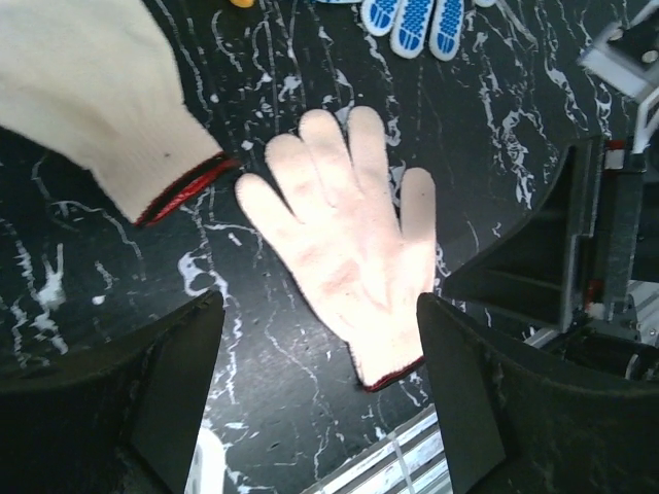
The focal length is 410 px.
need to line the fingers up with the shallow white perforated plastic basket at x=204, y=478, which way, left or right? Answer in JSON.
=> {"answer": "left"}
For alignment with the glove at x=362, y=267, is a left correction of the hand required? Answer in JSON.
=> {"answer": false}
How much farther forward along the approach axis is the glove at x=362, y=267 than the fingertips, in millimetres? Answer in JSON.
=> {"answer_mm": 107}
